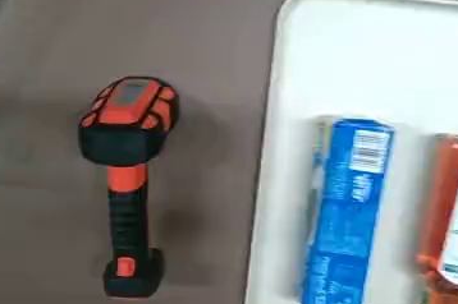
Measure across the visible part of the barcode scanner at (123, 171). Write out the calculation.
Real span: about 19.9 cm
Edge pixels: (111, 295), (133, 76)
Span in the image = sqrt((133 - 111)^2 + (295 - 76)^2) = 220 px
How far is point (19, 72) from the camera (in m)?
0.47
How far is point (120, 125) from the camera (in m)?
0.40
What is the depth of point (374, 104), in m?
0.46
